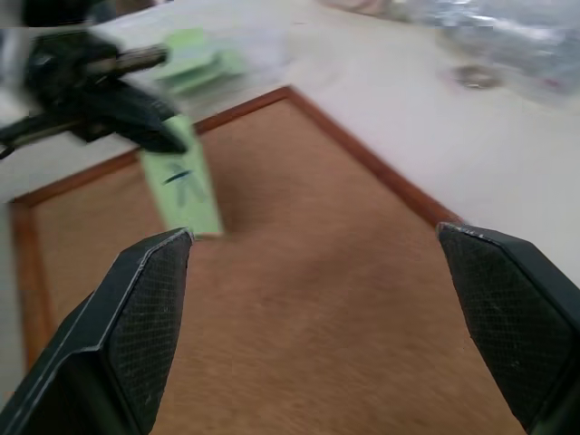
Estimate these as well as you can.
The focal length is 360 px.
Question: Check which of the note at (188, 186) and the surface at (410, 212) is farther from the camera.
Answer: The surface at (410, 212), by depth.

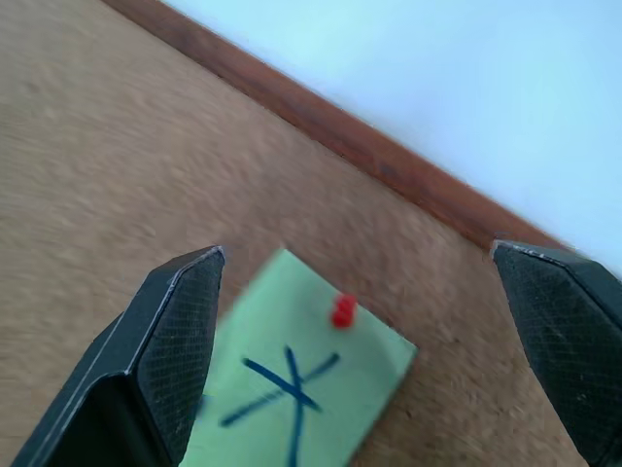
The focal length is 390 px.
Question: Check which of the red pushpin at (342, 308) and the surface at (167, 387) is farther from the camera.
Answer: The red pushpin at (342, 308), by depth.

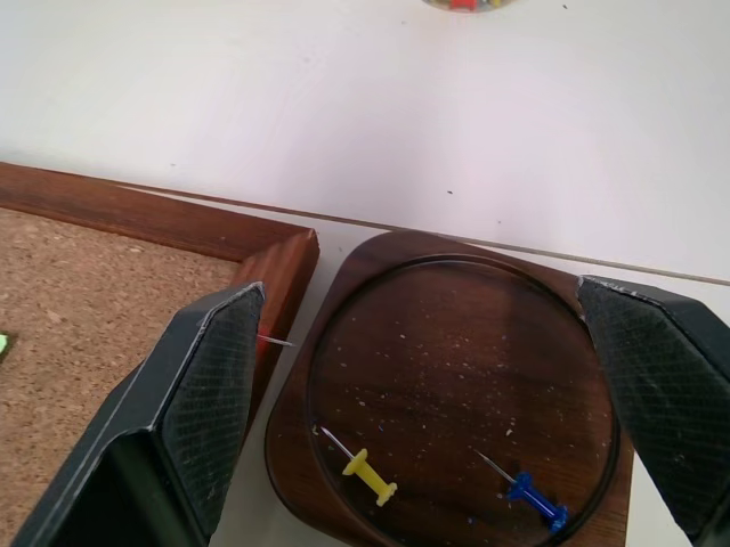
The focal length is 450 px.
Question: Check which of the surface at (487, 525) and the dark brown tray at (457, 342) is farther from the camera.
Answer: The dark brown tray at (457, 342), by depth.

